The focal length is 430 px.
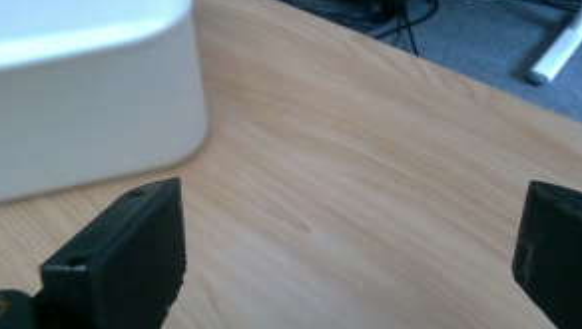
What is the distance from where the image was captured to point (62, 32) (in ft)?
1.227

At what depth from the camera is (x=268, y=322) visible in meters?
0.204

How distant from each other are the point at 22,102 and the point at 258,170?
5.02 inches

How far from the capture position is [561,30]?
154.3 cm

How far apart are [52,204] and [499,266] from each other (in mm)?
253

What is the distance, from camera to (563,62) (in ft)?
4.451

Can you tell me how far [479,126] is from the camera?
297 millimetres

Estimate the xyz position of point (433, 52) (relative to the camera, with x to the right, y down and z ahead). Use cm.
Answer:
(48.1, -37.5, 145.9)

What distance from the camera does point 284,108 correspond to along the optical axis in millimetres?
313

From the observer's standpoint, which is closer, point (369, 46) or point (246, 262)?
point (246, 262)

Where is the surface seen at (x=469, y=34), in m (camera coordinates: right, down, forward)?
(0.634, -0.459, 1.533)

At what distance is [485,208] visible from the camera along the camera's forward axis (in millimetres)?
248

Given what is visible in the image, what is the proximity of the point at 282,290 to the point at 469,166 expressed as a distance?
145 millimetres

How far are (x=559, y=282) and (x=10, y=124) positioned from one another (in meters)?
0.235

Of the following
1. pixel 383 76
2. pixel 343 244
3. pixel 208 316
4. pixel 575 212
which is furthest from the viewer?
pixel 383 76

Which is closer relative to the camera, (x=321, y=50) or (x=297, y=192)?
(x=297, y=192)

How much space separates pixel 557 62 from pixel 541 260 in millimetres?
1523

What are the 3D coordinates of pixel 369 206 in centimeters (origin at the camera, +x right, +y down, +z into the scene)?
(4.6, 2.4, 25.0)

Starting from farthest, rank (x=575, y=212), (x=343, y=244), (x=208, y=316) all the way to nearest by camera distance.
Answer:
1. (x=343, y=244)
2. (x=208, y=316)
3. (x=575, y=212)

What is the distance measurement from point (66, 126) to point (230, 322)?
130 millimetres

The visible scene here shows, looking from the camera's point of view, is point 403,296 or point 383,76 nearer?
point 403,296

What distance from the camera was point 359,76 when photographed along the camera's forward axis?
339 mm

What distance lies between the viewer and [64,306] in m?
0.065
